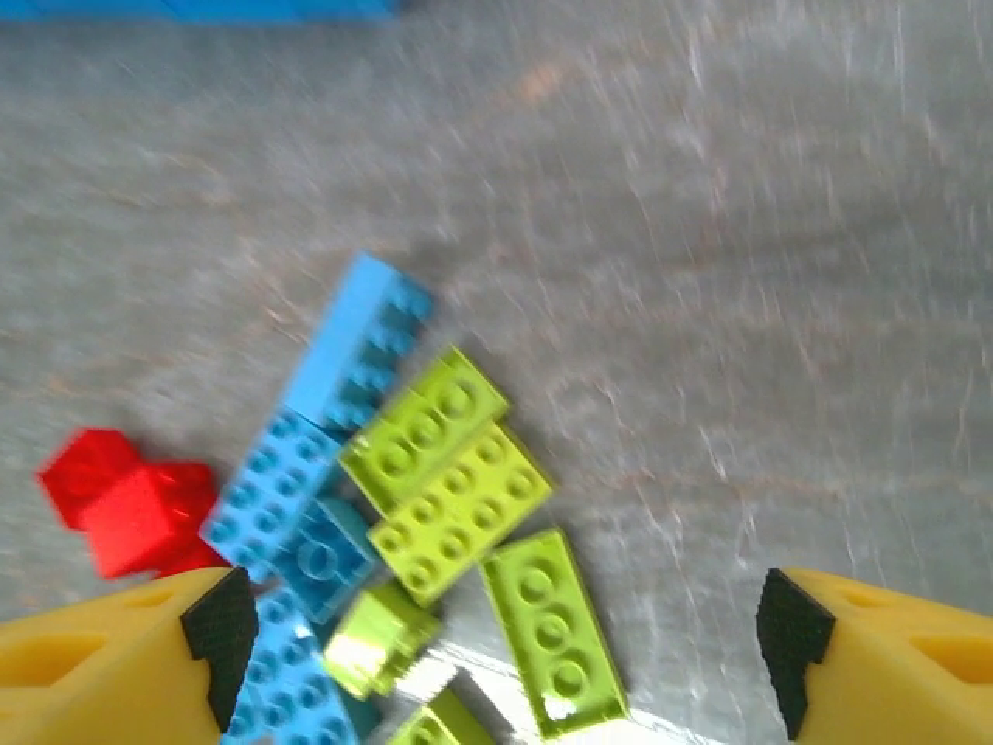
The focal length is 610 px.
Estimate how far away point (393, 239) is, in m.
0.257
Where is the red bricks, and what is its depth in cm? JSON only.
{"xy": [132, 505], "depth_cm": 23.6}
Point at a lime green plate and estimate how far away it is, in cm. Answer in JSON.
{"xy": [554, 629], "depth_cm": 21.1}
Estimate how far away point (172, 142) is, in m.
0.297
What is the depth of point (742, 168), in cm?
22.3
